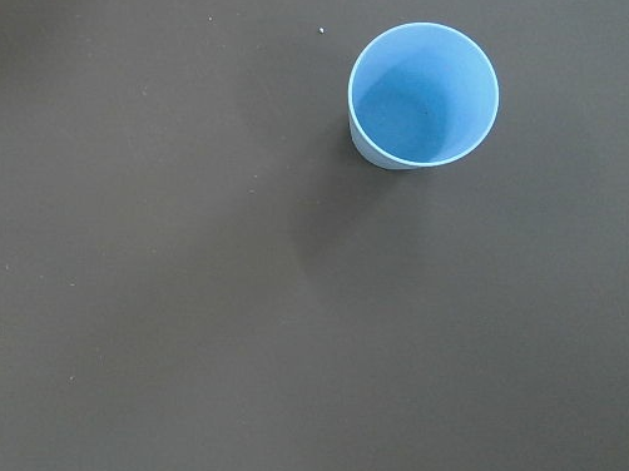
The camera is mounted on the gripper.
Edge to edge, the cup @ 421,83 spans 87 mm.
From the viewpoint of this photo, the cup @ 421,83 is 365 mm away.
